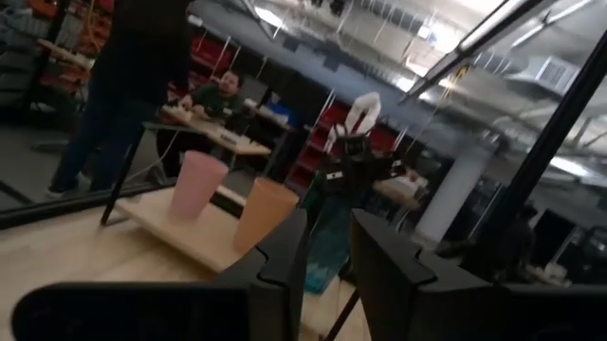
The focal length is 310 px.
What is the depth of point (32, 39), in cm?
236.2
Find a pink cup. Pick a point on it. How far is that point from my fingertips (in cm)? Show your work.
Where the fingertips would meet: at (334, 227), depth ≈ 11.0 cm
Pink cup: at (203, 171), depth ≈ 52.8 cm
Ahead = object depth − fingertip depth = 52.8 − 11.0 = 41.8 cm
Right of the fingertips ≈ -18.6 cm
Down from the fingertips ≈ -2.2 cm
Straight-line distance = √(ahead² + right² + down²) = √(41.8² + (-18.6)² + (-2.2)²) = 45.8 cm
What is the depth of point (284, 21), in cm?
456.7
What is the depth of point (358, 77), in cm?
468.4
